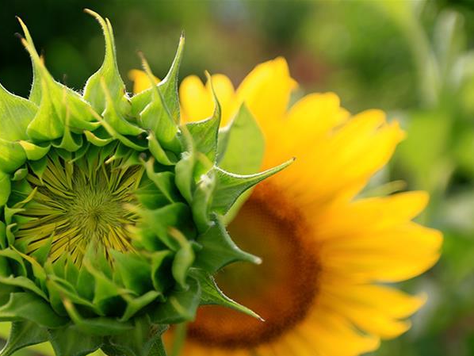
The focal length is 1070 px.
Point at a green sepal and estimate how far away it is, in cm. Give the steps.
Position in the image: (162, 104)
Edge pixels: (161, 144), (181, 35)
Apparent size = √((181 - 161)² + (144 - 35)²) = 111 px
Physical size ≈ 3.6 cm
Distance from the camera = focal length · physical size / apparent size = 1070 · 3.6 / 111 = 34.7 cm
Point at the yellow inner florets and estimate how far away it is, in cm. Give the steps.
Position in the image: (80, 208)
Edge pixels: (15, 233), (140, 181)
Apparent size = √((140 - 15)² + (233 - 181)²) = 135 px
Physical size ≈ 4.6 cm
Distance from the camera = focal length · physical size / apparent size = 1070 · 4.6 / 135 = 36.5 cm
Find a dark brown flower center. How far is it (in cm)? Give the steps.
Position in the image: (264, 280)
Edge pixels: (235, 346), (289, 204)
Apparent size = √((289 - 235)² + (346 - 204)²) = 152 px
Physical size ≈ 6.5 cm
Distance from the camera = focal length · physical size / apparent size = 1070 · 6.5 / 152 = 45.8 cm
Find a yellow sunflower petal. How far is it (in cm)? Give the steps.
Position in the image: (384, 254)
Edge pixels: (322, 262), (439, 246)
Apparent size = √((439 - 322)² + (262 - 246)²) = 118 px
Physical size ≈ 5.0 cm
Distance from the camera = focal length · physical size / apparent size = 1070 · 5.0 / 118 = 45.3 cm
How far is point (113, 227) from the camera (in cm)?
36.3
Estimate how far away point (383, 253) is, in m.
0.453
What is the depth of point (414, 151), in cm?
59.8
